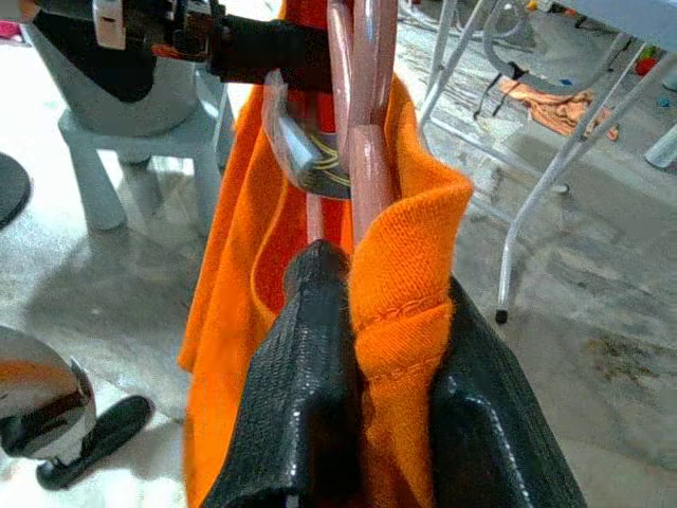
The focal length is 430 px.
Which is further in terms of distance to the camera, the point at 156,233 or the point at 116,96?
the point at 156,233

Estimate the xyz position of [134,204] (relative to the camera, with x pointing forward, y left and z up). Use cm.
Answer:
(106.8, 50.7, 11.0)

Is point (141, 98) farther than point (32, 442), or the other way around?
point (141, 98)

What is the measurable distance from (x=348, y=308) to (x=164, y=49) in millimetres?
186

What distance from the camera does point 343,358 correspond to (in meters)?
0.06

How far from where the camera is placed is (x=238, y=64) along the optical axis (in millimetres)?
195

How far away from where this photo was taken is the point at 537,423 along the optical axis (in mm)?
53

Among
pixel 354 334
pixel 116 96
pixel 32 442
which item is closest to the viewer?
pixel 354 334

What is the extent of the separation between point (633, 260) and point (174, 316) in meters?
1.23

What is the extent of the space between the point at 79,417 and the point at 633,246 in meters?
1.39

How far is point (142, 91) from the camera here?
708 mm

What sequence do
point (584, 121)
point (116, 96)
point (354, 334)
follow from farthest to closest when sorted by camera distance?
point (584, 121) → point (116, 96) → point (354, 334)

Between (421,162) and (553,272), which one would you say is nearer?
(421,162)

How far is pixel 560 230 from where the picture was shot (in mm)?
1225

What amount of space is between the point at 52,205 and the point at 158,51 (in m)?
1.02

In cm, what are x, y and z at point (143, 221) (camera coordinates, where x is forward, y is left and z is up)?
(104.4, 47.5, 6.6)

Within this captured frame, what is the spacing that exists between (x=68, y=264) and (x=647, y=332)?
140.1 cm

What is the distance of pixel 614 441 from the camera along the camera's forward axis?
91.3 cm

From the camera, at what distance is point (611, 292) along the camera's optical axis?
1.13 metres

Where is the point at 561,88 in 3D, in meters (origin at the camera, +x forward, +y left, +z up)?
(0.916, -0.479, 0.345)

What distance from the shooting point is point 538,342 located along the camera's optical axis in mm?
1010

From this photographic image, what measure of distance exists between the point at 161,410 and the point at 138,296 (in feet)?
0.84

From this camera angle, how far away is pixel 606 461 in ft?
2.92
